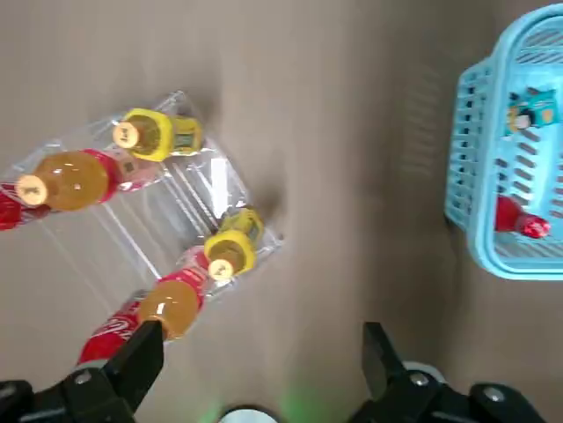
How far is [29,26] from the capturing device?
1.826 feet

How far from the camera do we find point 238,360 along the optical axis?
0.688m

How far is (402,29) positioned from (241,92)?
27.7cm

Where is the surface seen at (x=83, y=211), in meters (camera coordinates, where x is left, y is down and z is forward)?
(0.368, -0.008, 0.625)

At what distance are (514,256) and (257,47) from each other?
0.495 meters

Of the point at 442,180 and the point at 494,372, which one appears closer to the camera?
the point at 442,180

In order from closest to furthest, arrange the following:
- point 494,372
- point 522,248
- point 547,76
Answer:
1. point 522,248
2. point 547,76
3. point 494,372

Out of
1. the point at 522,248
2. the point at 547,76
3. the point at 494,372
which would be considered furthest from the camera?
the point at 494,372

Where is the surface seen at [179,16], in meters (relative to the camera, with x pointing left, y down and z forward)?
(0.168, -0.322, 0.546)

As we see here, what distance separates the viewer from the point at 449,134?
1.887ft

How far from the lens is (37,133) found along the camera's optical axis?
595 millimetres

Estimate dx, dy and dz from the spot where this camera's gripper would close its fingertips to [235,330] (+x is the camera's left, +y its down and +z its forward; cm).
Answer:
(8.6, 17.3, 51.5)

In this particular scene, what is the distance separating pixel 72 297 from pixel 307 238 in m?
0.475

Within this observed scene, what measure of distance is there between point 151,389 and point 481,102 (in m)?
0.792

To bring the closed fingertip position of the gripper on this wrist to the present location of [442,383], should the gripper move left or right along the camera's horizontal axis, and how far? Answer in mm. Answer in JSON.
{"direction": "right", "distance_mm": 54}

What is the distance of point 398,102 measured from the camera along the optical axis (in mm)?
566

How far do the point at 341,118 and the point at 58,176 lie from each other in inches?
16.53

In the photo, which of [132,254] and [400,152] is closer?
[400,152]

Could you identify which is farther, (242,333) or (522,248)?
(242,333)

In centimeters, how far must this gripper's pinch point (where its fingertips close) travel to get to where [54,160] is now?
31.8

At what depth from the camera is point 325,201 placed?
0.608 metres

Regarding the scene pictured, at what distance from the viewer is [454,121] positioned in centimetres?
56.5

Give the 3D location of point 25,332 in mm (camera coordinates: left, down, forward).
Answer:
(523, 235, 686)

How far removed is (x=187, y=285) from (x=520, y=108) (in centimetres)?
56.8

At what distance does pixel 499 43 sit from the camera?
1.284ft

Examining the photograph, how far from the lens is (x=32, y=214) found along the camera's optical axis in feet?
1.241

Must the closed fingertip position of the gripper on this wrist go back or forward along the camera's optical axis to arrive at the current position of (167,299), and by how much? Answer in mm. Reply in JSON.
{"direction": "forward", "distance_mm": 240}
